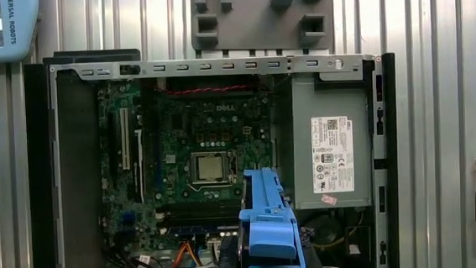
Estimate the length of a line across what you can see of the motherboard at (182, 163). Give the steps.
True size ≈ 24.2 cm
Opposite edges: (100, 166), (271, 161)
Apparent size = √((271 - 100)² + (166 - 161)²) = 171 px
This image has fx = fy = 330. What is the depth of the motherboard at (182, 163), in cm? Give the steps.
Depth = focal length × true size / apparent size = 330 × 24.2 / 171 = 46.7 cm
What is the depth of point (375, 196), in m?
0.33
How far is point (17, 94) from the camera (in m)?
0.48
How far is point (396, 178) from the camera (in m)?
0.33
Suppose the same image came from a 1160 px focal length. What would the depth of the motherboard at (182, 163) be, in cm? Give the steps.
Depth = focal length × true size / apparent size = 1160 × 24.2 / 171 = 164.2 cm
